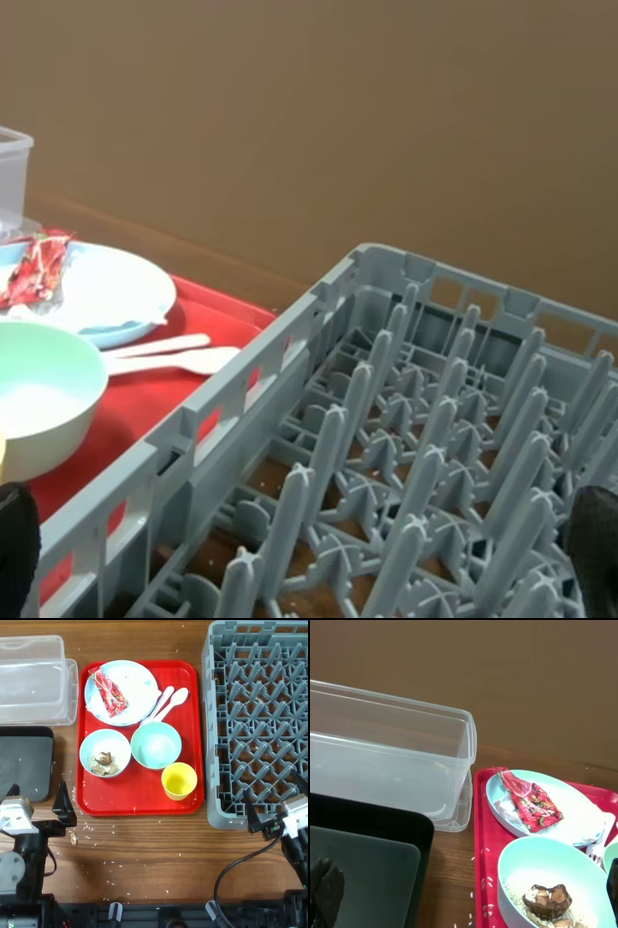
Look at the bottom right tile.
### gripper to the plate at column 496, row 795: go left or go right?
right

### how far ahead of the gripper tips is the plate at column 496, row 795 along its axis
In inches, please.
approximately 12.2 in

